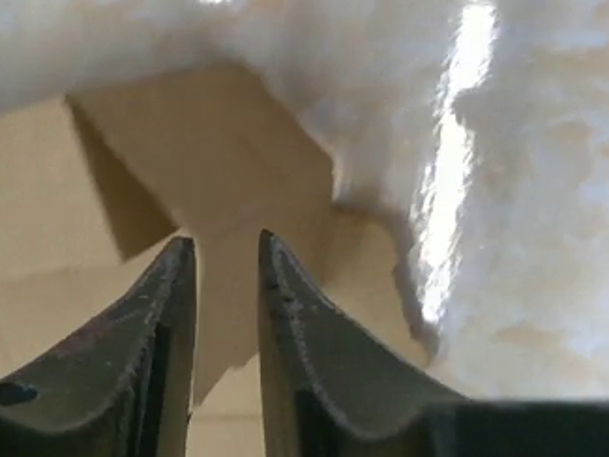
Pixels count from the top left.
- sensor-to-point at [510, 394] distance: 26.4 centimetres
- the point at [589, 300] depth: 24.4 centimetres
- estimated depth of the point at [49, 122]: 19.4 centimetres
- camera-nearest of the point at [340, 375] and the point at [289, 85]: the point at [340, 375]
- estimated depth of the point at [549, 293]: 24.9 centimetres
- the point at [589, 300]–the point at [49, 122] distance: 17.5 centimetres
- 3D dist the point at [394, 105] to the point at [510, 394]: 10.7 centimetres
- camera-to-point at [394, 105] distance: 25.1 centimetres
